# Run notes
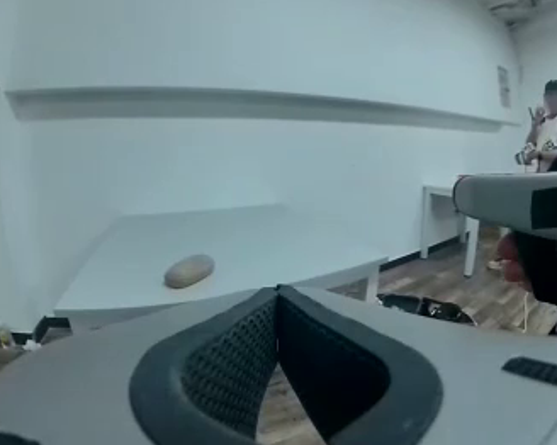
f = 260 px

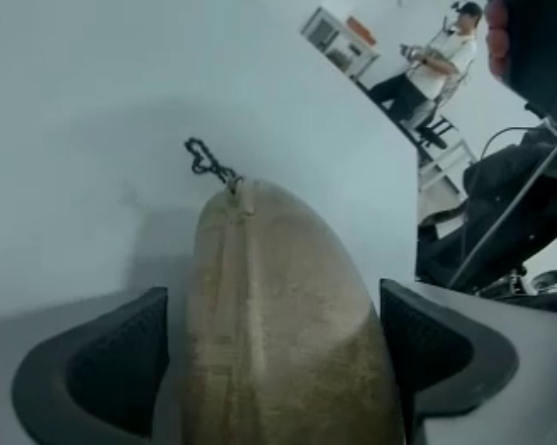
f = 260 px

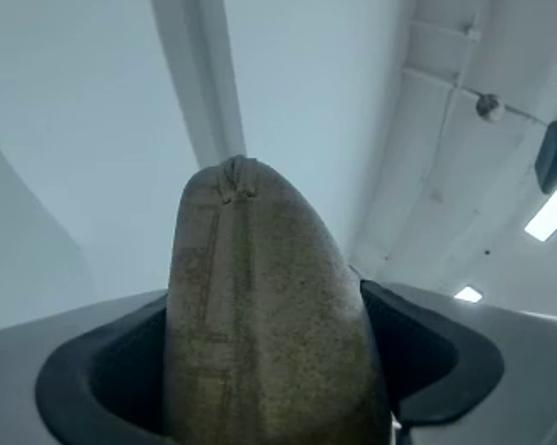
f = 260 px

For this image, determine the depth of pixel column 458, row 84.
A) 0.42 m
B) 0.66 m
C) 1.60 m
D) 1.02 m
C
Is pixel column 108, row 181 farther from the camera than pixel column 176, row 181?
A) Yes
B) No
B
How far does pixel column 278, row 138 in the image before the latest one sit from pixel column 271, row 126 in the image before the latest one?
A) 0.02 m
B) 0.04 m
A
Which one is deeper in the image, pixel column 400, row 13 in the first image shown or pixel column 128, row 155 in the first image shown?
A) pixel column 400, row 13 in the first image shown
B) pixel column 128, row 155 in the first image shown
A
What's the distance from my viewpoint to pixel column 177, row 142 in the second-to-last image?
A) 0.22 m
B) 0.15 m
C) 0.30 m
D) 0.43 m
A
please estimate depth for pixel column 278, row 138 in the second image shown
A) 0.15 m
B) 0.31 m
B
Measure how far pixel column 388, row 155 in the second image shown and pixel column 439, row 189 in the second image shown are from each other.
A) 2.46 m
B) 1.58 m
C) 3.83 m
C
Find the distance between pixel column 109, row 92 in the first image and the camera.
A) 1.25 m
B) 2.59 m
A
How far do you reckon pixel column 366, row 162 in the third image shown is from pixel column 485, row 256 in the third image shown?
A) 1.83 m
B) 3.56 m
A
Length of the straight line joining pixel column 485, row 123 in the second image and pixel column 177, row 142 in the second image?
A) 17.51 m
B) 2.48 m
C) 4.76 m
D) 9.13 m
C
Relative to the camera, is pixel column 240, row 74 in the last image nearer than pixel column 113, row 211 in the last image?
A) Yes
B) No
A
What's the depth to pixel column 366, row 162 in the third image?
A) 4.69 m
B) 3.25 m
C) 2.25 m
C
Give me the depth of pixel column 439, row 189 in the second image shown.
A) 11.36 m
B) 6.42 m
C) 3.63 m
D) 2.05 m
C
